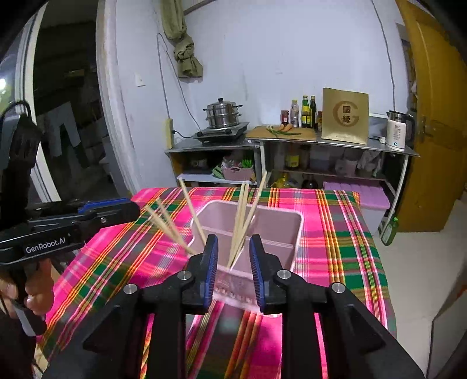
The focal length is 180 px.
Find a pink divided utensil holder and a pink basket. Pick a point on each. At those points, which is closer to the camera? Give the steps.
Pink divided utensil holder: at (279, 226), depth ≈ 25.1 cm
Pink basket: at (239, 174), depth ≈ 122.9 cm
Compare the depths: 25.1 < 122.9
Answer: pink divided utensil holder
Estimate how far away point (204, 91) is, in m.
1.43
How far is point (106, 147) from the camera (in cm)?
152.1
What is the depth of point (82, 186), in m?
2.38
